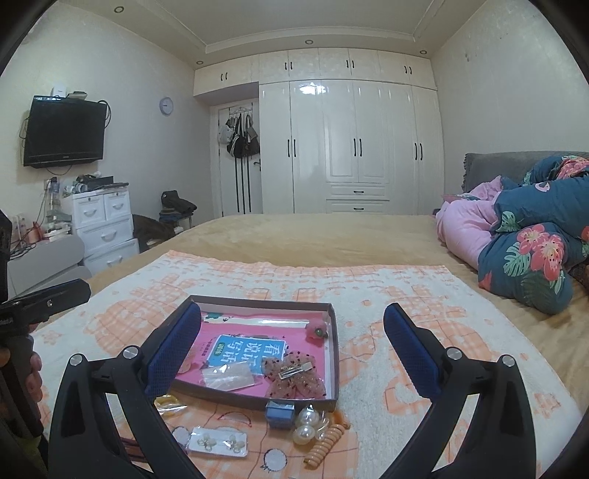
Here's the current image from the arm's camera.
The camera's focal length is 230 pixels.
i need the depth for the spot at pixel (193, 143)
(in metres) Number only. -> 2.74
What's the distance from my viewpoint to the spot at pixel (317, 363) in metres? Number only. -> 0.32
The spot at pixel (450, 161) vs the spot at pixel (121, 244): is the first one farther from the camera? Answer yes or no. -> Yes
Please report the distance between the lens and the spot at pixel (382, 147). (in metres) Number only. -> 2.40
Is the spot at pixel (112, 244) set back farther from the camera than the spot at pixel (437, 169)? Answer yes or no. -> No
